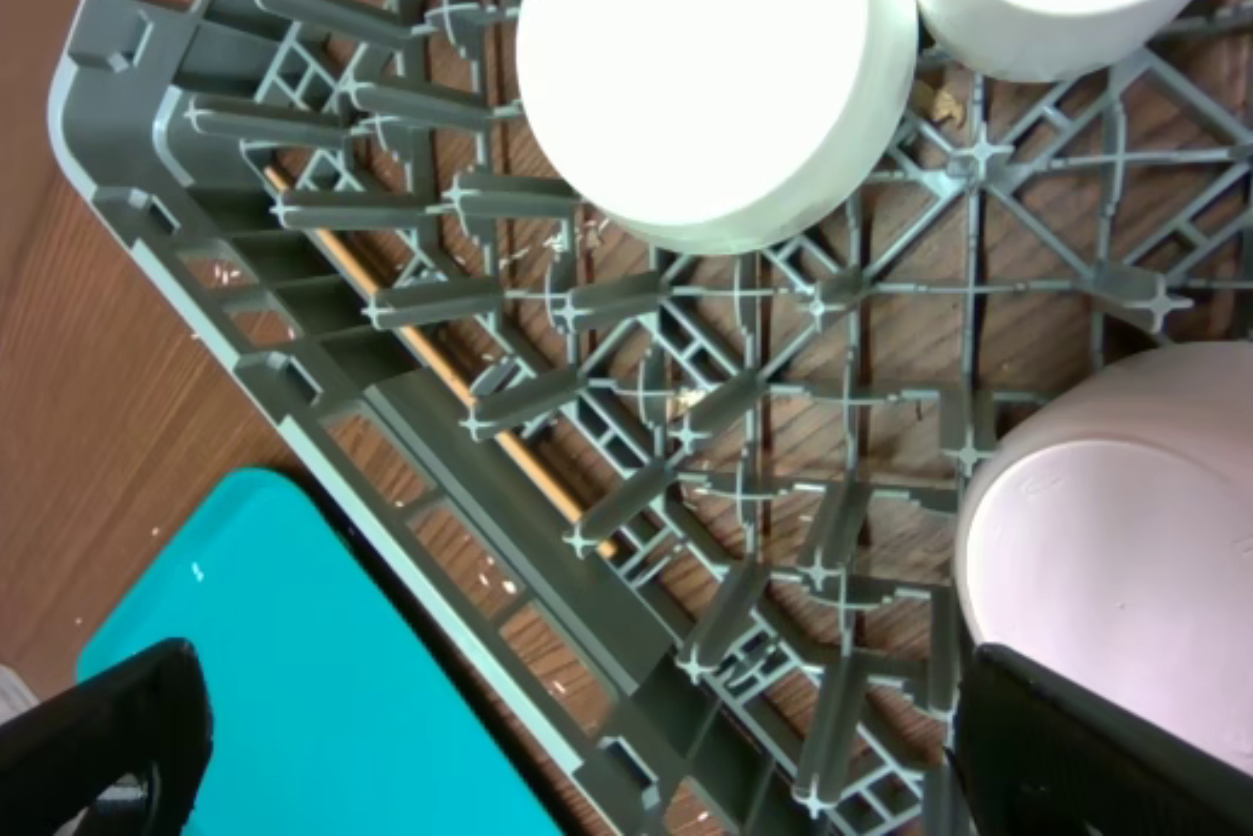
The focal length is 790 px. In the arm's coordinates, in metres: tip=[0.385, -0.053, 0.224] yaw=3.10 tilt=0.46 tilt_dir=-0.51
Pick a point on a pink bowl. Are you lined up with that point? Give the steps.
Pink bowl: pixel (1159, 568)
Going straight down, the gripper lands at: (825, 371)
Gap right in the picture ≈ 0.088 m
Gap up in the picture ≈ -0.021 m
Picture right, in the arm's axes = (cos(yaw), sin(yaw)) = (cos(3.10), sin(3.10)) = (-0.999, 0.042)
Picture up, in the arm's axes = (-sin(yaw), cos(yaw)) = (-0.042, -0.999)
Move = gap right * picture right + gap up * picture up = 0.088 * (-0.999, 0.042) + (-0.021) * (-0.042, -0.999) = (-0.087, 0.025) m
Target = tip + move = (0.385, -0.053) + (-0.087, 0.025) = (0.298, -0.028) m
Length of the move = sqrt((-0.087)^2 + 0.025^2) = 0.091 m
Lined up (within 0.02 m)? 0.091 >= 0.02, so no
